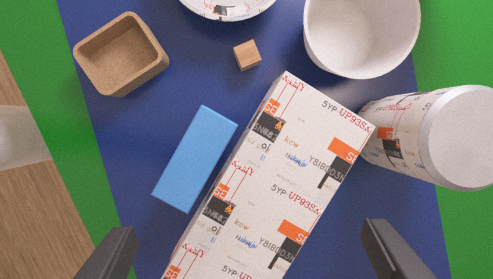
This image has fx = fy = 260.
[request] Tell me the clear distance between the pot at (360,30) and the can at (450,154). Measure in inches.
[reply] 0.9 in.
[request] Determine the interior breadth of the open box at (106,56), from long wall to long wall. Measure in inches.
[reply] 1.8 in.
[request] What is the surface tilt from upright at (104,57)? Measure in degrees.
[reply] 90°.
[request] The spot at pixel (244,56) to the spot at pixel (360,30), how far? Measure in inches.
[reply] 5.0 in.
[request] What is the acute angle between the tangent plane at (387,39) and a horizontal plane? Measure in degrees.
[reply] 74°.
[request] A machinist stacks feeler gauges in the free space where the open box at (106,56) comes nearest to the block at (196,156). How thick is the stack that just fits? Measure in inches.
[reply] 2.3 in.
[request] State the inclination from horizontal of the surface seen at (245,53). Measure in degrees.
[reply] 0°.
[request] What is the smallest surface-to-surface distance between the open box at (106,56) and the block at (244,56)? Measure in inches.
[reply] 2.6 in.
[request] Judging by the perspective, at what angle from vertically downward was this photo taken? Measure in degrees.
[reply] 5°.
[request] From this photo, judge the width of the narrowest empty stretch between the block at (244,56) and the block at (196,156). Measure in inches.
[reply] 2.0 in.
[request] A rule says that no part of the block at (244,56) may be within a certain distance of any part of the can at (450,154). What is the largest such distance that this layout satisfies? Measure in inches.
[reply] 4.6 in.
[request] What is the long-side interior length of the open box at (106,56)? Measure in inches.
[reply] 2.5 in.
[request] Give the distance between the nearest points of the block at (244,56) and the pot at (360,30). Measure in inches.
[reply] 1.7 in.
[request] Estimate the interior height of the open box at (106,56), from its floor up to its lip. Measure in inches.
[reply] 0.9 in.
